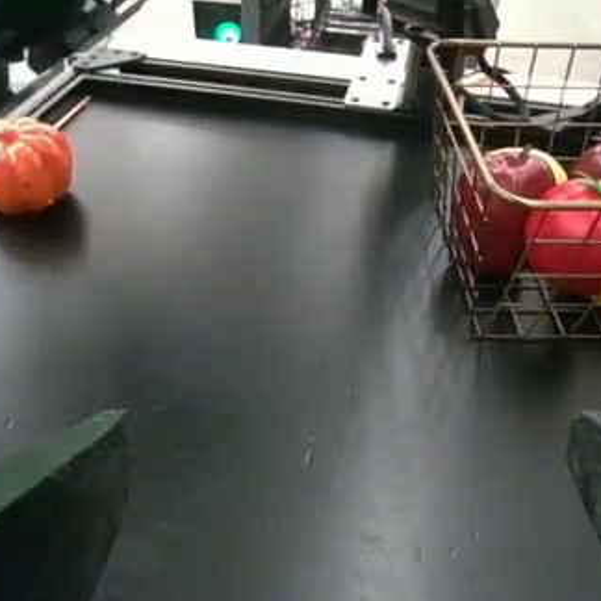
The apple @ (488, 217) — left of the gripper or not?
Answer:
Nope.
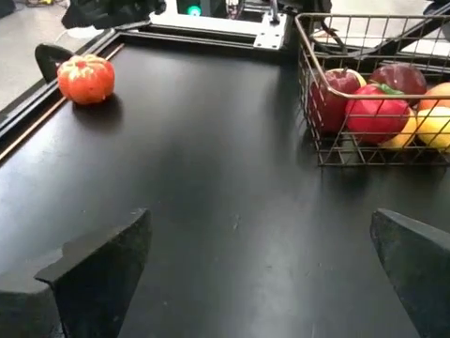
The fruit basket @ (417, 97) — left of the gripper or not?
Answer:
Nope.
